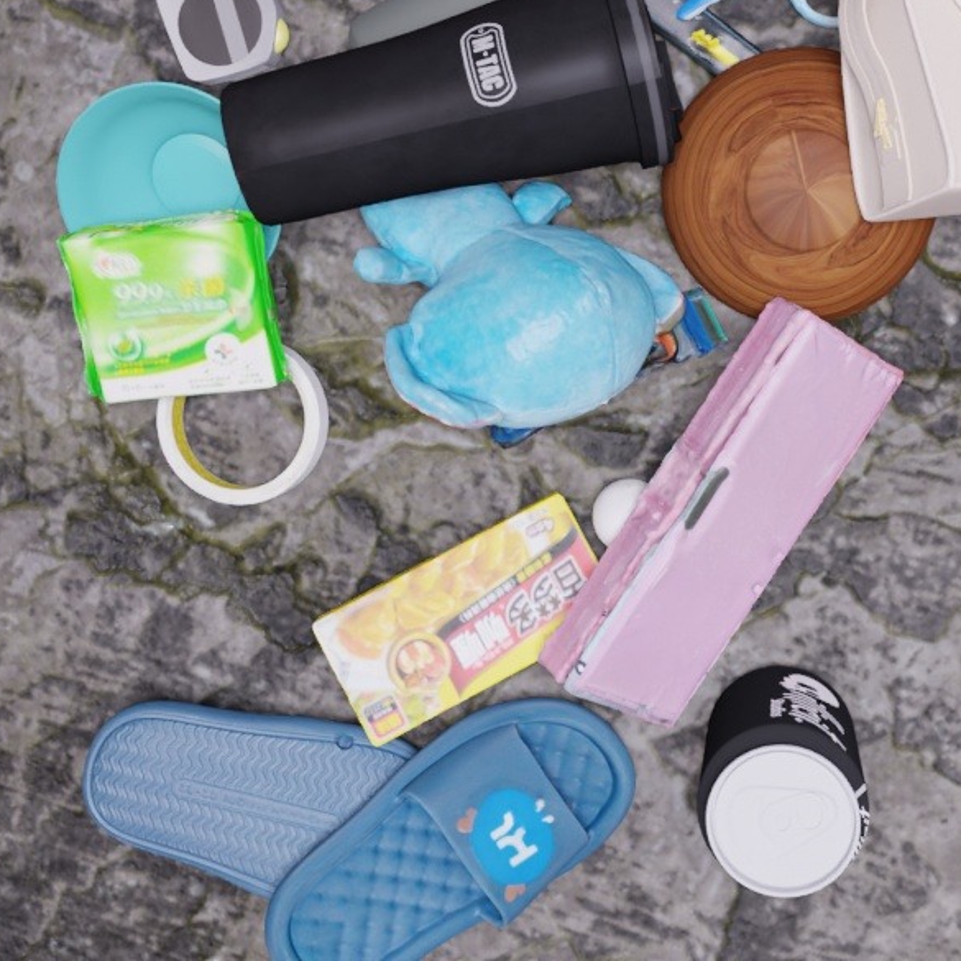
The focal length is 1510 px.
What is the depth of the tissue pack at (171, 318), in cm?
80.2
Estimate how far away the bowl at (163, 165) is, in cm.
82.0
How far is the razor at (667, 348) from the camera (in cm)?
82.1
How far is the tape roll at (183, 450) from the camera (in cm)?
84.3
